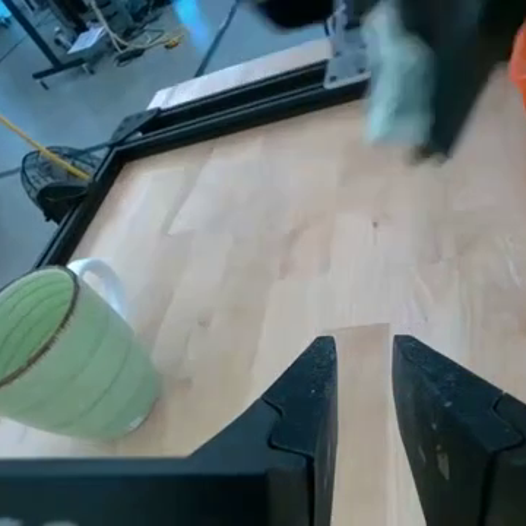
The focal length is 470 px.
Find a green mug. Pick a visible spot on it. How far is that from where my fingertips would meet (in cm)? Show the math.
Where the fingertips would meet: pixel (360, 350), depth ≈ 11.0 cm
Green mug: pixel (51, 364), depth ≈ 25.1 cm
Forward = object depth − fingertip depth = 25.1 − 11.0 = 14.1 cm
Right of the fingertips ≈ -15.1 cm
Down from the fingertips ≈ 3.2 cm
Distance = √(forward² + right² + down²) = √(14.1² + (-15.1)² + 3.2²) = 20.9 cm
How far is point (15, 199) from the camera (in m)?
2.89
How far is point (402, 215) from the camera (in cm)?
36.4
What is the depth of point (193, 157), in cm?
54.7
